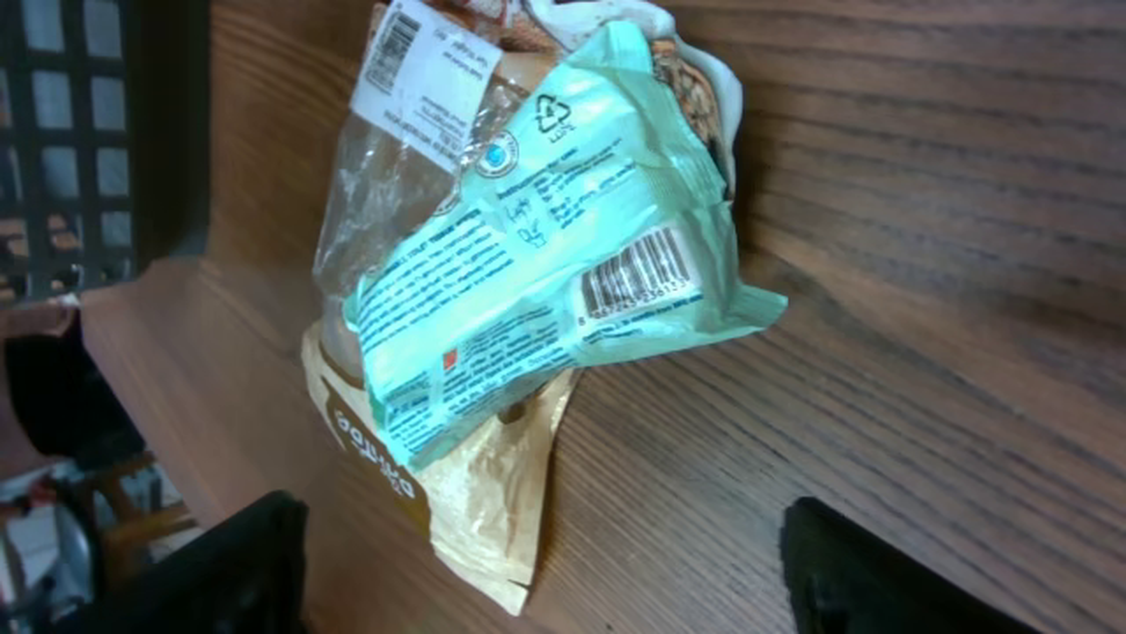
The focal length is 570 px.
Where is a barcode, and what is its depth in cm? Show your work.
Pixel: (643, 273)
Edge pixels: (582, 296), (681, 254)
Size in the image = √((681 - 582)² + (296 - 254)²) = 108 px
True size ≈ 2.4 cm
Distance = focal length · true size / size in the image = 570 · 2.4 / 108 = 12.7 cm
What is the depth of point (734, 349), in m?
0.158
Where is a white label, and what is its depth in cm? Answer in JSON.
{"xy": [431, 62], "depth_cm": 16.7}
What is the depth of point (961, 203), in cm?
12.0
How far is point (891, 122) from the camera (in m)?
0.125
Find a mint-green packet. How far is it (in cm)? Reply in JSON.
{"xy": [565, 270], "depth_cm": 14.1}
